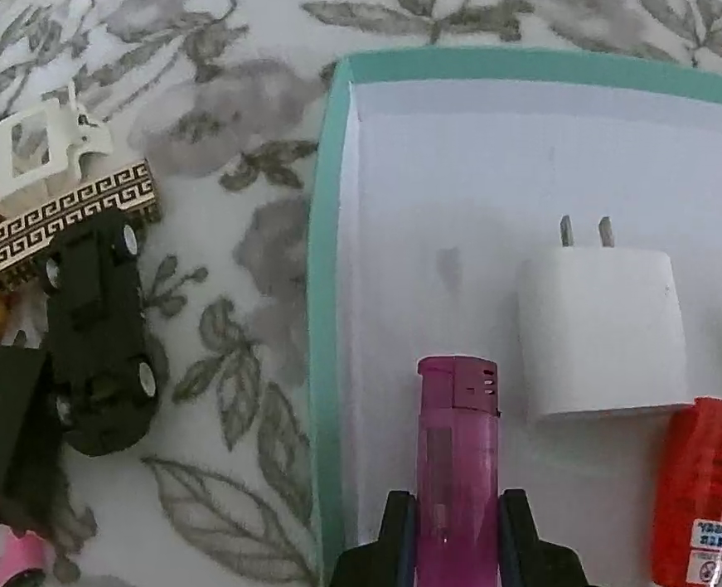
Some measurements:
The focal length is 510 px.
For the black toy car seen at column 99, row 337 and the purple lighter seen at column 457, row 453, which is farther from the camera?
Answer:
the black toy car
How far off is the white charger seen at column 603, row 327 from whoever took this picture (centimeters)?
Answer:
around 11.1 centimeters
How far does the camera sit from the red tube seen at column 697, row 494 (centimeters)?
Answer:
around 10.0 centimeters
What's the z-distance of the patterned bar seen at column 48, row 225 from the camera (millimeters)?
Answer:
around 153 millimeters
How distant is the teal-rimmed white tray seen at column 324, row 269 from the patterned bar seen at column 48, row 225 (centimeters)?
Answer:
around 10.6 centimeters
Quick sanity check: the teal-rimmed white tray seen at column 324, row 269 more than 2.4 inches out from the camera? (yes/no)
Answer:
yes
